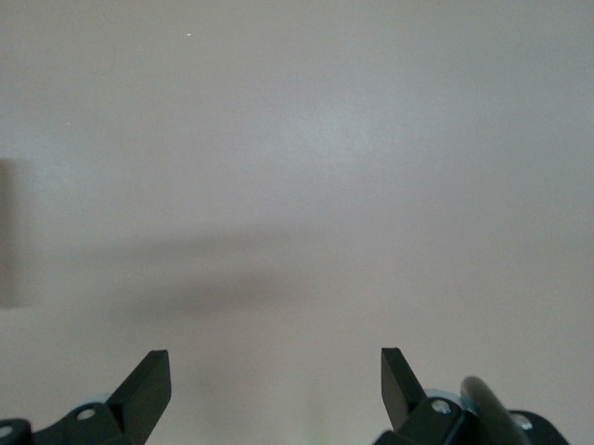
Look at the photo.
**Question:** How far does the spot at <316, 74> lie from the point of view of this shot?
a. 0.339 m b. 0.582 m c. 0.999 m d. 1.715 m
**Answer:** b

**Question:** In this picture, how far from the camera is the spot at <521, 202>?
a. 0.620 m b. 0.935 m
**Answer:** a

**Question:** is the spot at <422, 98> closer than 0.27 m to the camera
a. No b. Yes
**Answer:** a

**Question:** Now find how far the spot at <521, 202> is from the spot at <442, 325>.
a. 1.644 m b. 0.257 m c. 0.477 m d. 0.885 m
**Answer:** b

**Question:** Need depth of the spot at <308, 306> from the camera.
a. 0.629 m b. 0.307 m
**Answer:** a

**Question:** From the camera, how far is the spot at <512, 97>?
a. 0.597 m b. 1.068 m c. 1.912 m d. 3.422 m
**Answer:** a

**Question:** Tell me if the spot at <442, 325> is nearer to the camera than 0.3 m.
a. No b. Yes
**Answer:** a

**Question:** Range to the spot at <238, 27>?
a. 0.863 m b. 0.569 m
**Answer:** b

